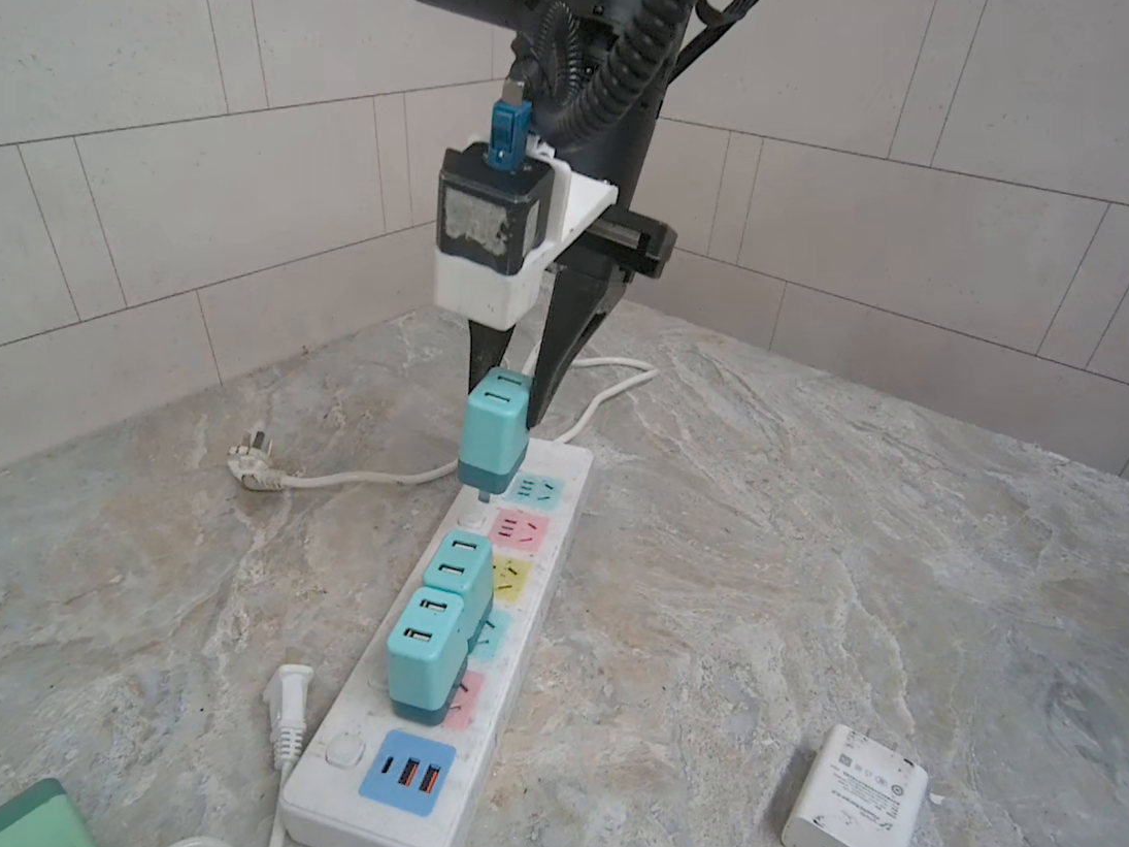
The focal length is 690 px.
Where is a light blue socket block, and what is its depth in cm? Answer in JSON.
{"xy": [496, 405], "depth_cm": 31.2}
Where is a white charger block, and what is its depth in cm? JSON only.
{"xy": [854, 818], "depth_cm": 30.2}
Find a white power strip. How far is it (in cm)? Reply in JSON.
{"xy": [393, 832], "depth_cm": 28.5}
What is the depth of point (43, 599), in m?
0.412
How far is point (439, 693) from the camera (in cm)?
31.2
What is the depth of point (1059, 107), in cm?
54.6
